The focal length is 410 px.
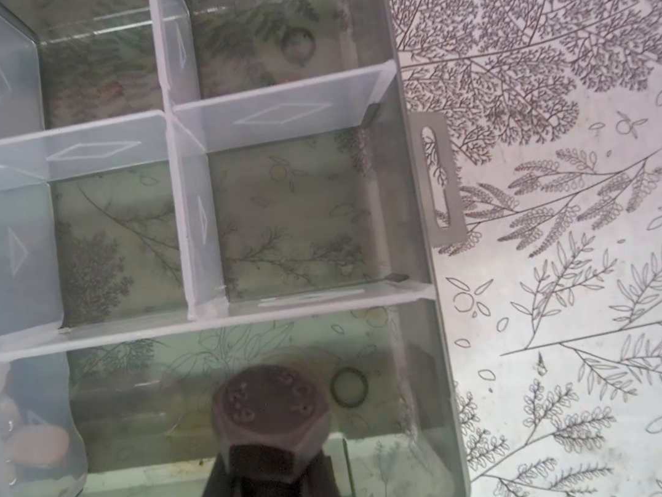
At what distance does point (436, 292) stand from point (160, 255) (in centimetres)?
11.6

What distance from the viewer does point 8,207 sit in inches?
5.50

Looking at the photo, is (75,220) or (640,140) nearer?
(75,220)

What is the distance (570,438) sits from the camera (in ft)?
0.620

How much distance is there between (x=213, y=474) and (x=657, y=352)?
191mm

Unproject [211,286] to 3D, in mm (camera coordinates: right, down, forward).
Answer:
(-44, 13, 147)

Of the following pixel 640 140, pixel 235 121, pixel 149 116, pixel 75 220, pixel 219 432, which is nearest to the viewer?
pixel 219 432

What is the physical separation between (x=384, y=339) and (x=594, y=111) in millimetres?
129

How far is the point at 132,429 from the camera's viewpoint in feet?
0.564

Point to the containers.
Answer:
(424,318)

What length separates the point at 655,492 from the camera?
191 millimetres

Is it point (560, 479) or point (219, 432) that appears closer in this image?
point (219, 432)

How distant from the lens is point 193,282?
0.122m

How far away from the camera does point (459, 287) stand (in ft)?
0.615

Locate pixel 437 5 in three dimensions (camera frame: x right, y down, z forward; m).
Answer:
(0.046, -0.103, 0.191)

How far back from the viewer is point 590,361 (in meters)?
0.191

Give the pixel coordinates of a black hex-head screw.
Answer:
(270, 409)

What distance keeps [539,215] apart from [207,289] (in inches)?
5.61

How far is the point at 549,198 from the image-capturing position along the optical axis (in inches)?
7.55
